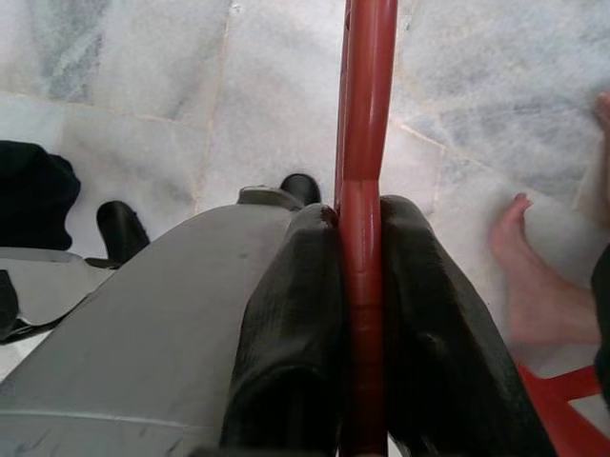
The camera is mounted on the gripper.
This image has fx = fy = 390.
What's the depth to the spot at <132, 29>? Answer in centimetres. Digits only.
59.7
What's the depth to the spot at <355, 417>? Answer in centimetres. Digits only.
6.4
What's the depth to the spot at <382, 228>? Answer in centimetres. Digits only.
7.6
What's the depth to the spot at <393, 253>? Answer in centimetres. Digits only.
6.9
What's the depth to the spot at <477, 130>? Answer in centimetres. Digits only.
57.0
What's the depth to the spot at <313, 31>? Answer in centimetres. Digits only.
58.0
